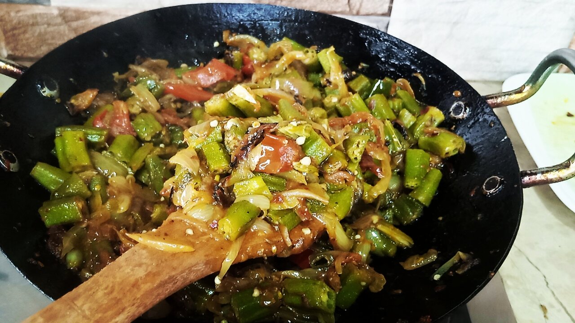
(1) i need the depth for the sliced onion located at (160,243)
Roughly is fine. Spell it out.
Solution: Nine inches.
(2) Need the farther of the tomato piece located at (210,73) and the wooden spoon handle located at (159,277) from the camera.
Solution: The tomato piece.
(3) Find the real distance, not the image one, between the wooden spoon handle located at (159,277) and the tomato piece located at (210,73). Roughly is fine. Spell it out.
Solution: Seven inches.
